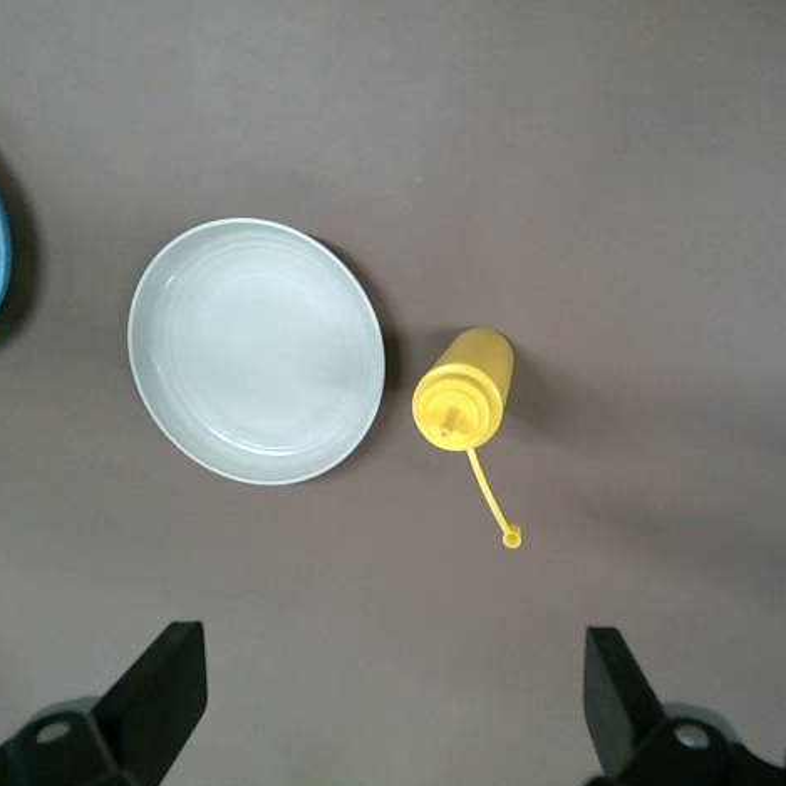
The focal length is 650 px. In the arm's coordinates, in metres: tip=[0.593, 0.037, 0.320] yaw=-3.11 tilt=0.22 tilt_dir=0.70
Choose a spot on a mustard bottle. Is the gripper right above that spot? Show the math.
Mustard bottle: pixel (466, 384)
Going straight down, the gripper lands at: (476, 438)
Gap right in the image ≈ -0.005 m
Gap up in the image ≈ 0.027 m
Image right, in the arm's axes = (cos(yaw), sin(yaw)) = (cos(-3.11), sin(-3.11)) = (-1.000, -0.032)
Image up, in the arm's axes = (-sin(yaw), cos(yaw)) = (0.032, -1.000)
Move = gap right × image right + gap up × image up = -0.005 × (-1.000, -0.032) + 0.027 × (0.032, -1.000) = (0.006, -0.027) m
Target = tip + move = (0.593, 0.037) + (0.006, -0.027) = (0.599, 0.010) m
Distance to move = √(0.006² + (-0.027)²) = 0.028 m
Lined up (within 0.02 m)? 0.028 ≥ 0.02, so no
